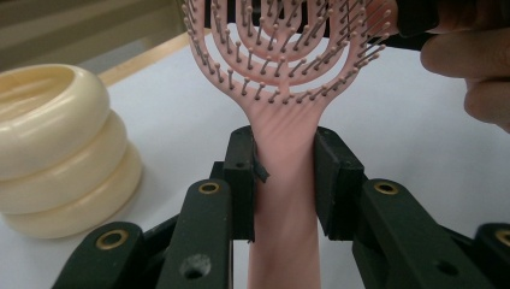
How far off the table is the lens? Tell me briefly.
The lens's height over the table is 7.0 inches.
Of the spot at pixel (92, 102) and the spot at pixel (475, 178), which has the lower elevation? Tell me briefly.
The one that's lower is the spot at pixel (475, 178).
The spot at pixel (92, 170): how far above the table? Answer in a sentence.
Measured up from the table, the spot at pixel (92, 170) is at 2.1 inches.
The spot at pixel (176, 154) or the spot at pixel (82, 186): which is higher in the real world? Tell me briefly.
The one that's higher is the spot at pixel (82, 186).
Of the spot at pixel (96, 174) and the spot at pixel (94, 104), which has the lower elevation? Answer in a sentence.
Of the spot at pixel (96, 174) and the spot at pixel (94, 104), the spot at pixel (96, 174) is lower.
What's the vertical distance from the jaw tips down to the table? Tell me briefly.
The tool tip's height over the table is 3.9 inches.
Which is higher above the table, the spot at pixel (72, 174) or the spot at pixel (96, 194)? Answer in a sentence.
Of the spot at pixel (72, 174) and the spot at pixel (96, 194), the spot at pixel (72, 174) is higher.
